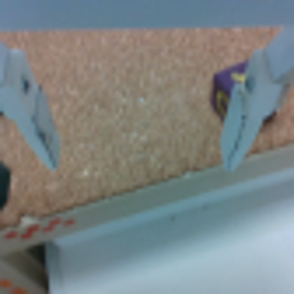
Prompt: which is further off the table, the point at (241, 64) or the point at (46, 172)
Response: point at (241, 64)

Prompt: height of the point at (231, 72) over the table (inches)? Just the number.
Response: 1.4

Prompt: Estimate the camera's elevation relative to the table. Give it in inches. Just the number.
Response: 9.1

